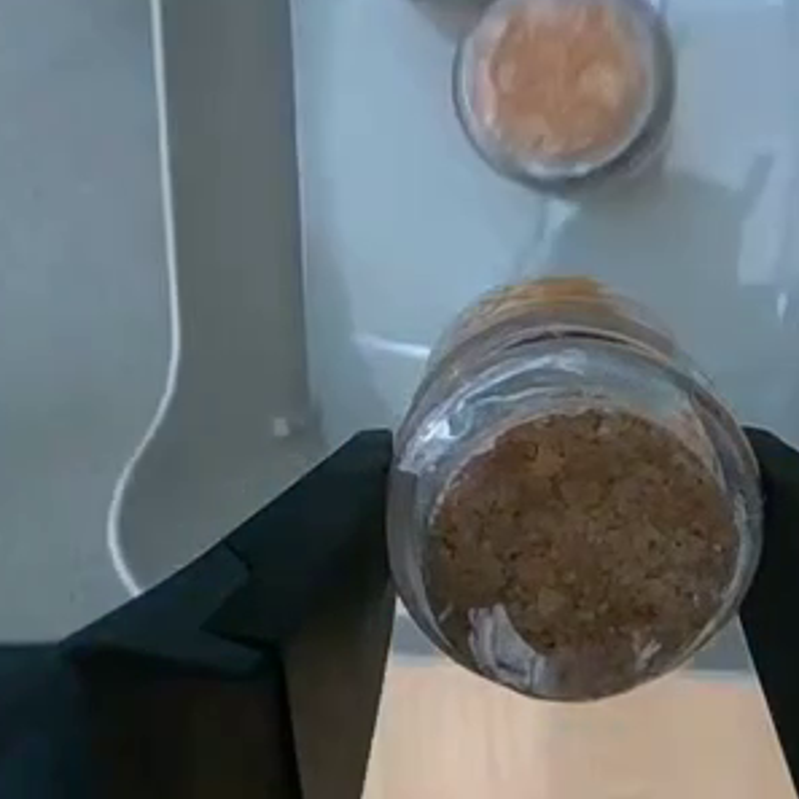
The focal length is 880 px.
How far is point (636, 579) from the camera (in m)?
0.084
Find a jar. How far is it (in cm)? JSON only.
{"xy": [577, 474], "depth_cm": 8.3}
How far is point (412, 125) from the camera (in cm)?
20.7
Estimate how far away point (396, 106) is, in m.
0.207
